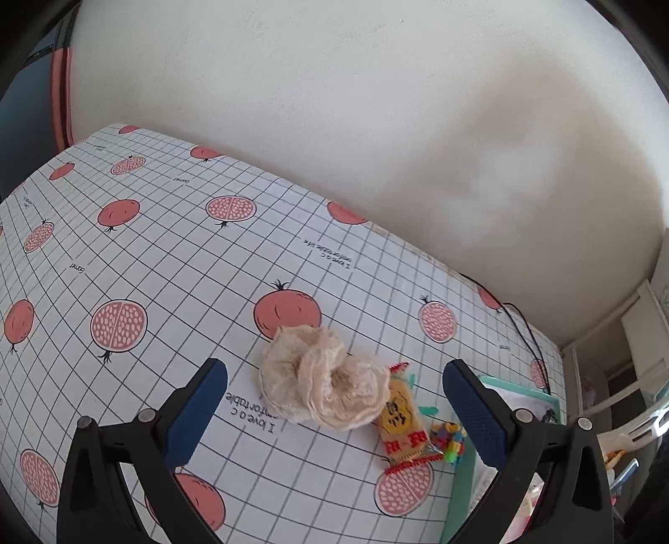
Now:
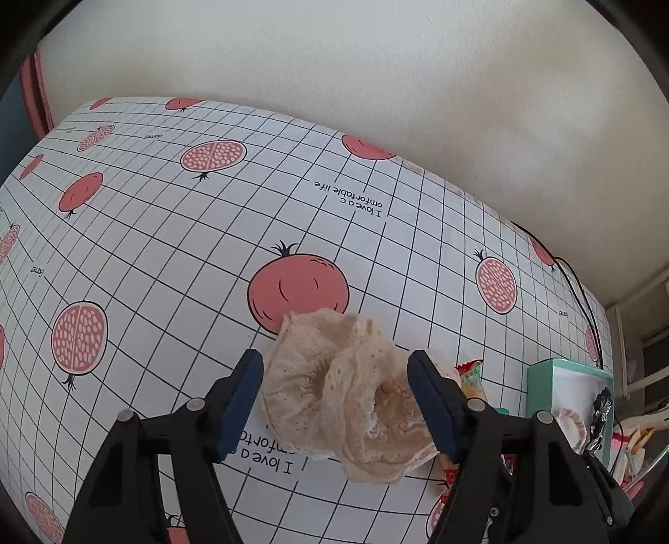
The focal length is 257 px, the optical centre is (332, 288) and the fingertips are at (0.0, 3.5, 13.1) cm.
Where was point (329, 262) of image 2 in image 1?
[309, 297]
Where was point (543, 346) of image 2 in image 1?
[479, 370]
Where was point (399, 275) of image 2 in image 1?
[358, 309]
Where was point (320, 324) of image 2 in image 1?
[299, 333]
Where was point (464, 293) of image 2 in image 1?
[407, 326]
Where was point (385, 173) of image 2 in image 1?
[357, 235]
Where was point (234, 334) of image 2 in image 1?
[243, 336]
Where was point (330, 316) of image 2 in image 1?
[306, 329]
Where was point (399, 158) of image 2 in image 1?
[370, 223]
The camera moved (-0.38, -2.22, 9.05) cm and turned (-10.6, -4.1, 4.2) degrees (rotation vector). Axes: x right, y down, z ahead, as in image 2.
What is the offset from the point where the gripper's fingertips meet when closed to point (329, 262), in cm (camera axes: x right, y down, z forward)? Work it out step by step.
Same point in image 1: (309, 297)
Lens distortion: small
With the camera's turn undone = (309, 297) rotated by (10.6, 4.1, -4.2) degrees = (326, 250)
Disparity in y = 250 - 262 = -12 px
Pixels from centre = 250 - 288 = -38 px
Depth = (focal length × move down - pixels from centre × move ahead) / disparity = (257 × (-2.22) - (-38) × 9.05) / (-12) = (-570.54 - (-343.9)) / (-12) = -226.64 / (-12) = 18.9 cm
Right of the camera = (x - centre x) × depth / focal length = (329 - 332) × 18.9 / 257 = -0.2 cm
Down from the camera = (y - centre y) × depth / focal length = (262 - 288) × 18.9 / 257 = -1.9 cm
Offset = (right, down, depth) - fingertips = (-0.2, -1.9, 18.9) - (0.0, 3.5, 13.1) = (-0.2, -5.4, 5.8) cm
Between the fingers? no
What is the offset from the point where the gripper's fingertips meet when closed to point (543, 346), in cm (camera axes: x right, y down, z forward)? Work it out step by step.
Same point in image 1: (479, 370)
Lens distortion: too large to triangulate
Estimated depth ≈ 20.3 cm
Right of the camera ≈ 23.1 cm
Down from the camera ≈ 6.4 cm
Offset = (right, down, depth) - fingertips = (23.1, 6.4, 20.3) - (0.0, 3.5, 13.1) = (23.1, 2.9, 7.2) cm
Between the fingers? no
